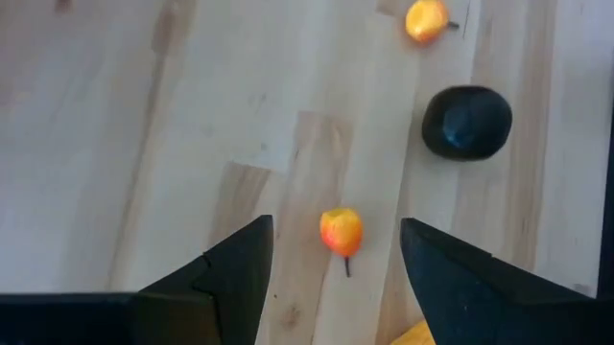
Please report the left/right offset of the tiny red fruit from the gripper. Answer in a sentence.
Compared with the fingertips, the tiny red fruit sits off to the side by 11 mm to the right.
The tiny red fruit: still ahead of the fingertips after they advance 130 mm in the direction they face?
No
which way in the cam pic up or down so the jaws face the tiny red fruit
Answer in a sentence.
Seen from the hand camera, aiming at the tiny red fruit calls for a shift down.
